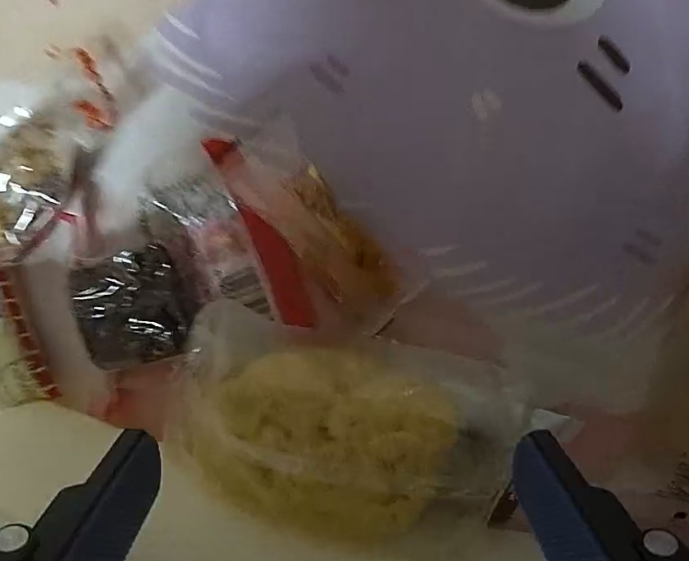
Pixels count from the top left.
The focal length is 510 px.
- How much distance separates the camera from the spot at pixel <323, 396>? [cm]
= 13.3
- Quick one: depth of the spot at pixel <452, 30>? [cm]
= 15.9
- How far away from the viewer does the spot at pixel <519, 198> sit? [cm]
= 16.5
